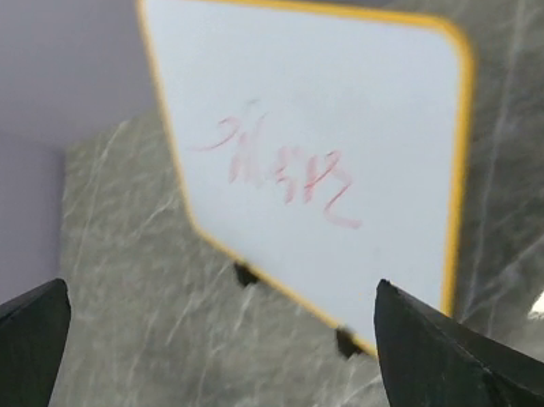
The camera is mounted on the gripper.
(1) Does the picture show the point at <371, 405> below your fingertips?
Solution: Yes.
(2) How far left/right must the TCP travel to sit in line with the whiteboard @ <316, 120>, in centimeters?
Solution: Right 5.9 centimeters.
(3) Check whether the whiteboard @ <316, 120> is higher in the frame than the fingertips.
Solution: Yes.
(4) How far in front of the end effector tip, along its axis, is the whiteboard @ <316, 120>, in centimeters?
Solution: 21.9 centimeters.
